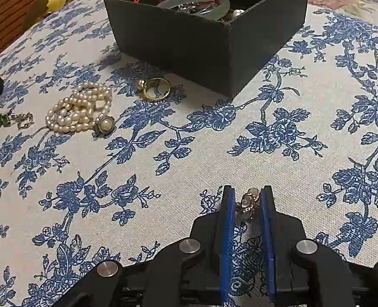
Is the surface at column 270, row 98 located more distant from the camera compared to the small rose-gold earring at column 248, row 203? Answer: yes
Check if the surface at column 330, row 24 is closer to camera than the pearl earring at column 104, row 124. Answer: no
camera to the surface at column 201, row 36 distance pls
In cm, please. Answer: Around 14.5 cm.
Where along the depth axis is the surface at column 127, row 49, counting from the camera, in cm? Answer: Around 21.9 cm.
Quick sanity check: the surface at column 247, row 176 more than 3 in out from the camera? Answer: yes
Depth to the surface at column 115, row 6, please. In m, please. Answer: It's roughly 0.183 m from the lens.
